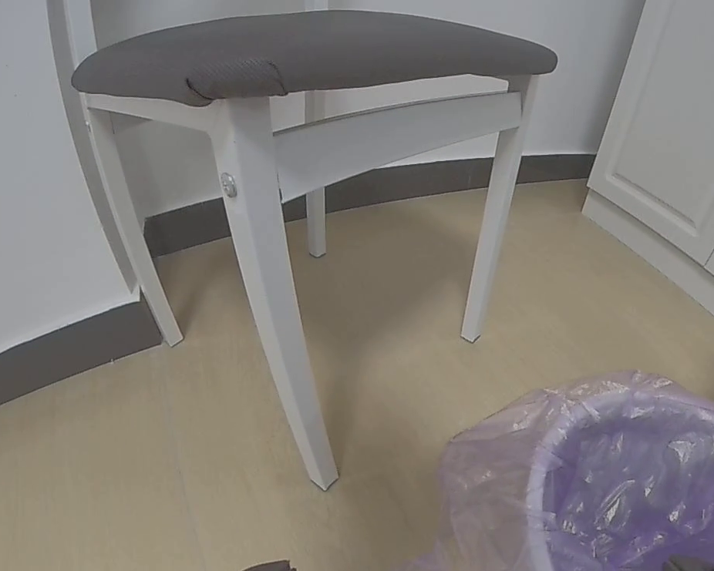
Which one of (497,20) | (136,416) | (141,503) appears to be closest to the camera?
(141,503)

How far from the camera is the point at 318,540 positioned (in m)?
0.40

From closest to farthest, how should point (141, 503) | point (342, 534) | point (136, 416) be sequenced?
point (342, 534), point (141, 503), point (136, 416)

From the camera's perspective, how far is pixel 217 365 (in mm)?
617

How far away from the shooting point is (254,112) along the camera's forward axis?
0.21 m

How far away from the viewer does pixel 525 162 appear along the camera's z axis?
3.639 ft

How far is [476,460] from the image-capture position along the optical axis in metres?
0.23

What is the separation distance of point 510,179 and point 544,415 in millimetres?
332

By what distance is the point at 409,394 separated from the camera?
553mm

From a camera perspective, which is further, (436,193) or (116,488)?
(436,193)

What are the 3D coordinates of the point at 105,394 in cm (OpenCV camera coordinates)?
(-40.1, 14.8, 58.3)

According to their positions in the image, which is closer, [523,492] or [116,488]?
[523,492]

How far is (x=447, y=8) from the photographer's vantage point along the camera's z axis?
0.79m

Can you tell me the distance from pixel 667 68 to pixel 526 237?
51.7cm

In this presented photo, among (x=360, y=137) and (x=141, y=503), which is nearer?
(x=360, y=137)

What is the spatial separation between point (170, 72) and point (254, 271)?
125 millimetres

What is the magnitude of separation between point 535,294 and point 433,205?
400mm

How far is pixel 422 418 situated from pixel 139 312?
46.2 centimetres

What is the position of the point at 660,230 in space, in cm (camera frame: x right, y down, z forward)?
(69.4, -16.5, 77.0)

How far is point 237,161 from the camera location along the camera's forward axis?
219mm

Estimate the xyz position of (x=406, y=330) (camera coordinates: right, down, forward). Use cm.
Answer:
(8.1, 7.3, 66.0)

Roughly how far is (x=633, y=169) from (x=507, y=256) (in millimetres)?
398

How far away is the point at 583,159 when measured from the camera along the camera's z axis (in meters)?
1.18
